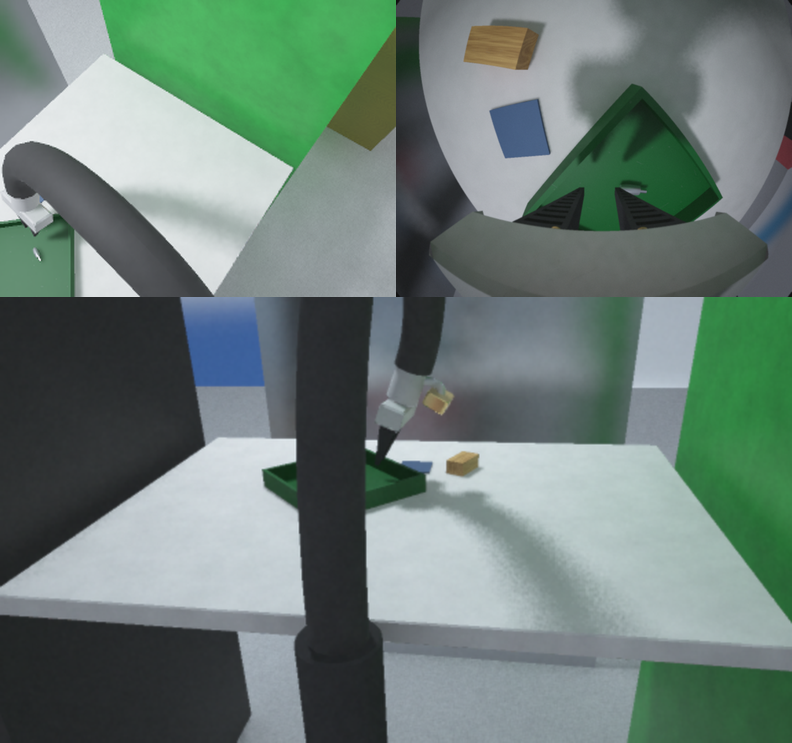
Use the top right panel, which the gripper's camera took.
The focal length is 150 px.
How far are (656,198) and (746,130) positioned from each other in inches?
6.94

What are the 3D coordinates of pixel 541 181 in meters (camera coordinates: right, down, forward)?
(-0.066, 0.041, 0.178)

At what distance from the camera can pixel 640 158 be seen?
158mm

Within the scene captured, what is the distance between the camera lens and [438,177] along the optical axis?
34.0 cm

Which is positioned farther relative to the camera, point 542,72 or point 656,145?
point 656,145

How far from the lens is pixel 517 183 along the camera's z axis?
0.595 ft

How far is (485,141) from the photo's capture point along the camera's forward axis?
151 mm

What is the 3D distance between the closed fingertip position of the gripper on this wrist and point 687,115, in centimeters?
12.0

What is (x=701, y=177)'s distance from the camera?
0.174 m

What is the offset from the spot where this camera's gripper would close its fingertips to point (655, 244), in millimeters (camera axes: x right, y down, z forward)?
(14, -9, -96)

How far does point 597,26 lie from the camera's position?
10.0 cm

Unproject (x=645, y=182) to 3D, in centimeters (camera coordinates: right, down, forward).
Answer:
(6.3, 4.1, 17.4)

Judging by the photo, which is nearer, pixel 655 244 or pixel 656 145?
pixel 655 244

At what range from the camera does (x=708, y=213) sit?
8.90 inches

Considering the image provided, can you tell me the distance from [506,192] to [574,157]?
138 mm

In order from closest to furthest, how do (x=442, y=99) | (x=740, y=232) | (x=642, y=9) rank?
(x=740, y=232), (x=642, y=9), (x=442, y=99)

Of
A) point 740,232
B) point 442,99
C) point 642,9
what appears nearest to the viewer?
point 740,232

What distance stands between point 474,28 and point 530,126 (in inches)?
4.55

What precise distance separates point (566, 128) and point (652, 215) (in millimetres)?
110

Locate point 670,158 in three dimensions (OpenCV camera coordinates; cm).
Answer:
(8.8, 1.2, 15.9)

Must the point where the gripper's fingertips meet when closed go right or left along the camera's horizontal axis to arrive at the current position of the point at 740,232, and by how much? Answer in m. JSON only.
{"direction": "right", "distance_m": 0.048}

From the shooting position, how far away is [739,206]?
0.232 metres

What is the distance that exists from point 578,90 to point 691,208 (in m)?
0.231

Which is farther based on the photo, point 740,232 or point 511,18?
point 511,18

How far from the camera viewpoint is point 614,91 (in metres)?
0.129

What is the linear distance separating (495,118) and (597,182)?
13.4 cm
